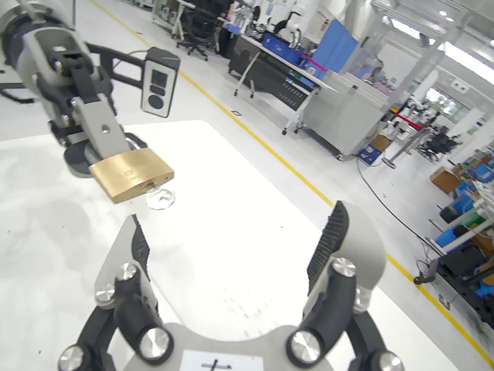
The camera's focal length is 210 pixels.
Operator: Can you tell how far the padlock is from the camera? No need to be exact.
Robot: 0.14 m
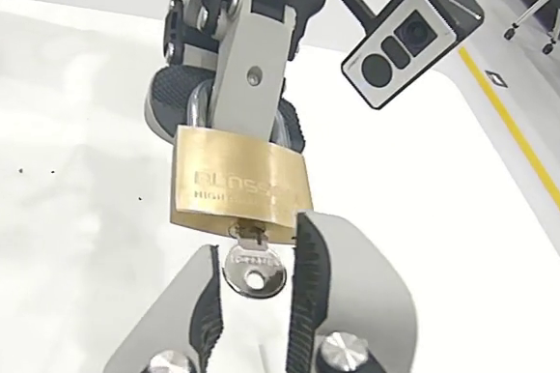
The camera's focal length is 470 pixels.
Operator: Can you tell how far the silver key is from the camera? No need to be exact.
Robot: 0.15 m
